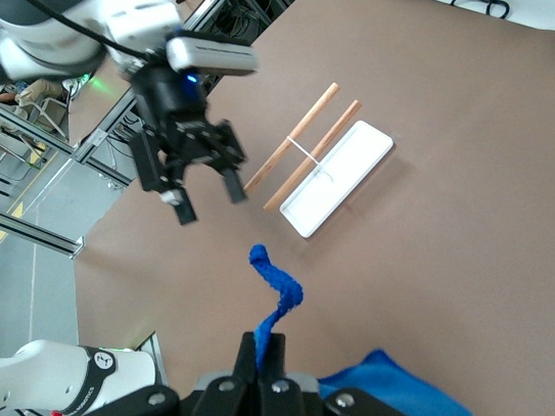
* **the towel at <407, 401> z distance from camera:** 27 centimetres
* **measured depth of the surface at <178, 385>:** 76 centimetres
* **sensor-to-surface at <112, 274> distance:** 111 centimetres
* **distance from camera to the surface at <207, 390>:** 12 centimetres
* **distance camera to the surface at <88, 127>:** 186 centimetres
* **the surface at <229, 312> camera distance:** 77 centimetres
